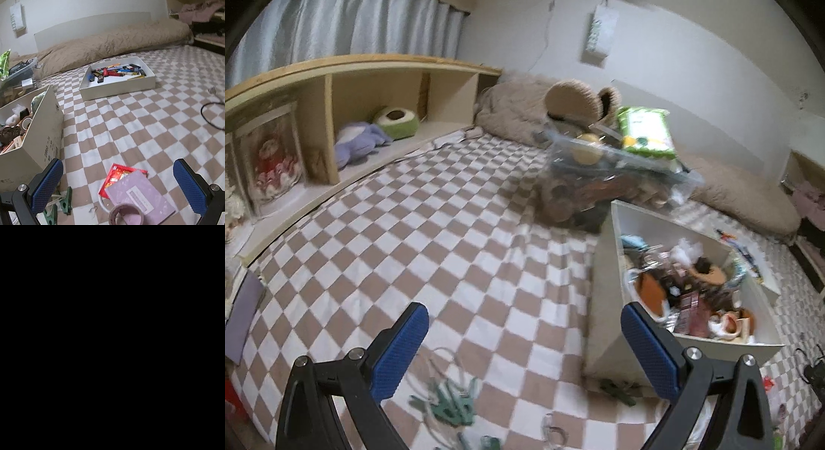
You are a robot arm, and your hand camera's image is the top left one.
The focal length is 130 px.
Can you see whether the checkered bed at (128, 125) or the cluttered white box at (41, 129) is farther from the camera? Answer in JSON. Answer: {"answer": "checkered bed"}
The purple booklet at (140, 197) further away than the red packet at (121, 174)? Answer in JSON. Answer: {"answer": false}
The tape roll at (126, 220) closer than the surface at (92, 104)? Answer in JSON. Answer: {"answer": true}
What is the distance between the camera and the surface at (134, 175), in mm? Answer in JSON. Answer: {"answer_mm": 185}
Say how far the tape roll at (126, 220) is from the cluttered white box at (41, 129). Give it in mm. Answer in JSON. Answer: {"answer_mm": 211}
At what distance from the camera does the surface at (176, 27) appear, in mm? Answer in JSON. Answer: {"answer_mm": 830}
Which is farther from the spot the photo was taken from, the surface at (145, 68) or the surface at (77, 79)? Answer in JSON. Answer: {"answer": "surface at (77, 79)"}
